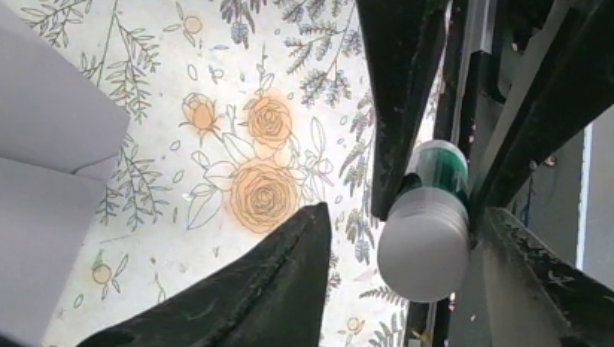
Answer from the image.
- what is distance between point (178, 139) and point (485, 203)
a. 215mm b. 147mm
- a
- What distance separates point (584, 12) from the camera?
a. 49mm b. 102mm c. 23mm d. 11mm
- b
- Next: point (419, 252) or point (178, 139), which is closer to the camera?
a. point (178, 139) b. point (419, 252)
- b
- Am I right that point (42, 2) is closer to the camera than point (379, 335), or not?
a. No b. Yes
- b
